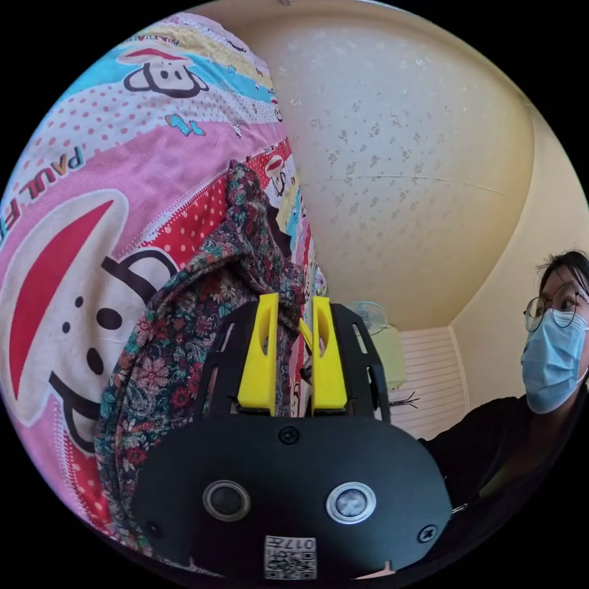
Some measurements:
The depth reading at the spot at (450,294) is 65.9 in.
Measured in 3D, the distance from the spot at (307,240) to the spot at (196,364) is 41.1 in.
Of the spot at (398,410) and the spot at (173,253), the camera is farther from the spot at (398,410).
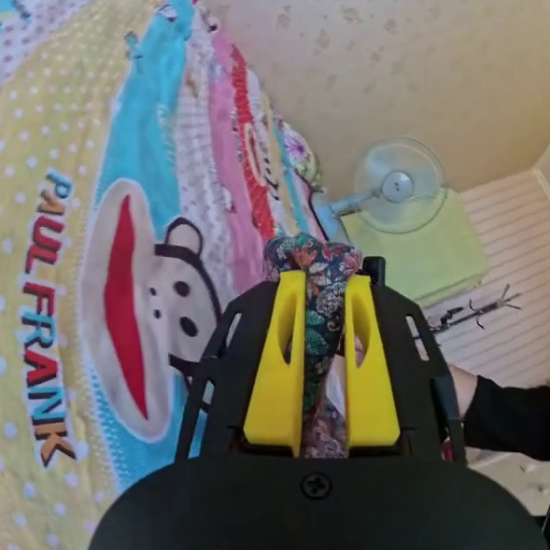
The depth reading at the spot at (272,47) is 27.0 in.
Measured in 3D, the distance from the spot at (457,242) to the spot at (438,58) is 56.7 in.
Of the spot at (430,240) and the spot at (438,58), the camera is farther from the spot at (430,240).
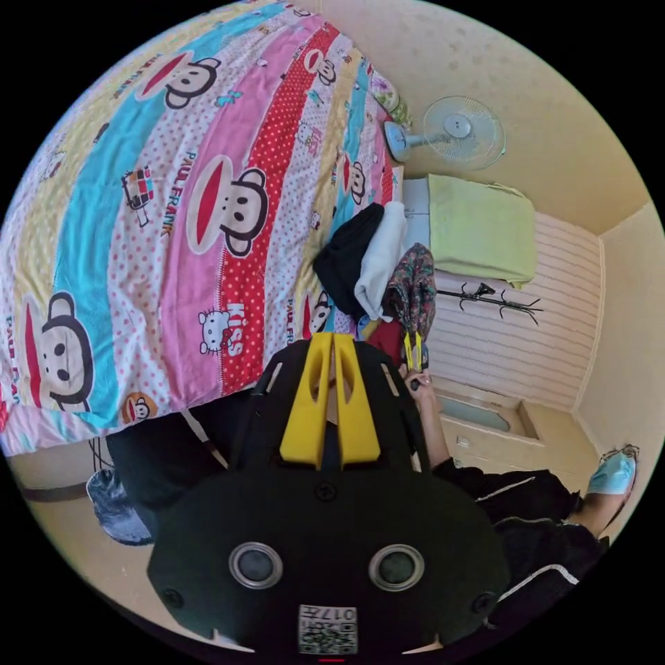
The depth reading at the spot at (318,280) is 19.8 in.
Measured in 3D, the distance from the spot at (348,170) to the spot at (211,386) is 26.7 in.
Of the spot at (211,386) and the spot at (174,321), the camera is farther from the spot at (211,386).
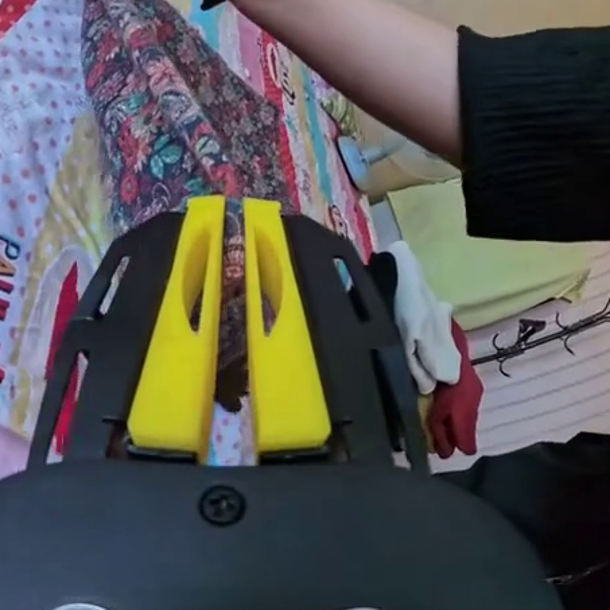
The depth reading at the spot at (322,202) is 37.3 in.
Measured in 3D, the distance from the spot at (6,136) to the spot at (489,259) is 86.2 in.
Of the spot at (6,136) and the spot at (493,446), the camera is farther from the spot at (493,446).
